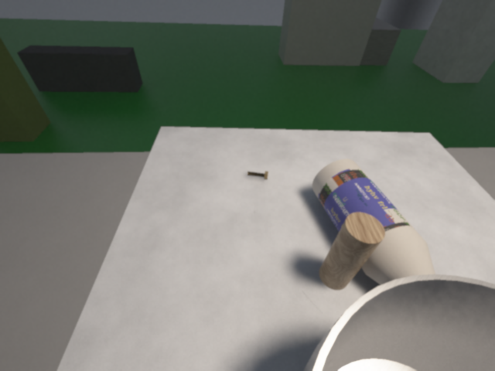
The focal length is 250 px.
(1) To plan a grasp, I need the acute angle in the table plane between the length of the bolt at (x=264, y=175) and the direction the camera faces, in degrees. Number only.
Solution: 84
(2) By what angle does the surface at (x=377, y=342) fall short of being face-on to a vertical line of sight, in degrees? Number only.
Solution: 71
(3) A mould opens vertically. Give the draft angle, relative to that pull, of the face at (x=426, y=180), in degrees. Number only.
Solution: 90
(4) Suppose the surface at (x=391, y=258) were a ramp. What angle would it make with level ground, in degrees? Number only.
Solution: 49
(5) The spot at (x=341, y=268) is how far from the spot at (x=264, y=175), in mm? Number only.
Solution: 142
